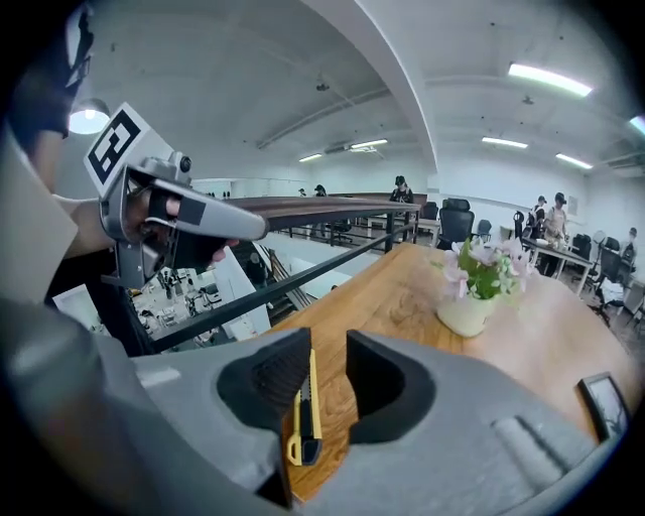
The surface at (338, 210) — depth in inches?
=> Close to 19.6in.
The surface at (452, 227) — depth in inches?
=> Close to 66.4in.
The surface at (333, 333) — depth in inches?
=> Close to 9.7in.
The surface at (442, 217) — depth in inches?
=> Close to 69.5in.
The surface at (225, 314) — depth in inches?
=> Close to 11.2in.
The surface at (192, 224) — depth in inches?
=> Close to 3.6in.
